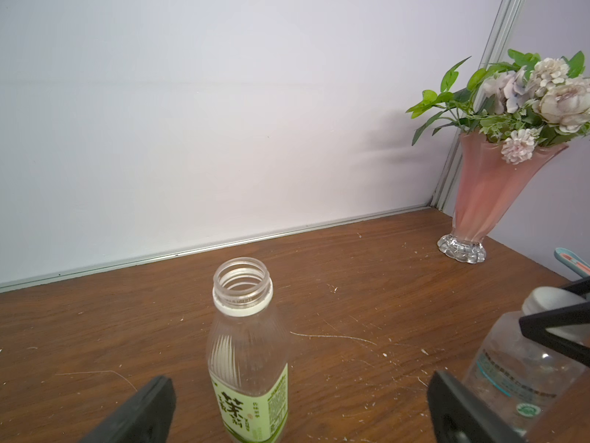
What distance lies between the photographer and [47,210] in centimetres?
41.2

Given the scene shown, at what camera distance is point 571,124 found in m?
0.328

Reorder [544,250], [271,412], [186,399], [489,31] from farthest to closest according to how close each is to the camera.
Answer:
1. [489,31]
2. [544,250]
3. [186,399]
4. [271,412]

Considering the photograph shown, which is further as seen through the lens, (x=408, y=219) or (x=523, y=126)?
(x=408, y=219)

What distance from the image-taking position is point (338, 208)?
64.2cm

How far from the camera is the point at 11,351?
1.020 ft

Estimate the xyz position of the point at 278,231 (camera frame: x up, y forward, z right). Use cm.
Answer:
(-2.6, 59.1, -3.9)

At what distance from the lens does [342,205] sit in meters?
0.643

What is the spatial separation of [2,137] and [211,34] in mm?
332

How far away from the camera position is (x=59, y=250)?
0.443 m

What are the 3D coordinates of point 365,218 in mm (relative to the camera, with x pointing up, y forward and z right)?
(3, 675, 188)

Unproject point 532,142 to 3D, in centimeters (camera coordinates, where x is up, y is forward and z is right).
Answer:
(9.7, 34.5, 31.3)

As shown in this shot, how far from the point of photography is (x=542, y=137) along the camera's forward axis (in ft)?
1.180

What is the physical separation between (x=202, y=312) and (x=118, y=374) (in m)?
0.125

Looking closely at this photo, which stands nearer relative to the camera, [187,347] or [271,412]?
[271,412]

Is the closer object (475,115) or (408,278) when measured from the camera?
(475,115)

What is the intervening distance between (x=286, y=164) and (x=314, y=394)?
0.395 meters

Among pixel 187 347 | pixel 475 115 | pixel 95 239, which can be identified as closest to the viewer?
pixel 187 347

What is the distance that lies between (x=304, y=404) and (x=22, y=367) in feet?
1.181

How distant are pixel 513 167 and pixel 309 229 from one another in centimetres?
38.1

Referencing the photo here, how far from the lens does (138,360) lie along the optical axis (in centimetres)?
31.0

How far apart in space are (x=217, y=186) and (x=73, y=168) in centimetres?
22.8

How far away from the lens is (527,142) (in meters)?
0.344
